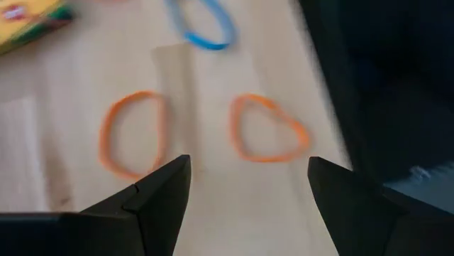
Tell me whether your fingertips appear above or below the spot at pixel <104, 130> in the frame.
In the frame, the fingertips are below the spot at pixel <104, 130>.
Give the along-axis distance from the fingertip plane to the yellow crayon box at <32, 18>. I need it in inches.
Roughly 3.6 inches ahead of the tips.
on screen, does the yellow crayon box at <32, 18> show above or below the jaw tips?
In the picture, the yellow crayon box at <32, 18> is above the jaw tips.
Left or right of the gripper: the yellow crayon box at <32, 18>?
left
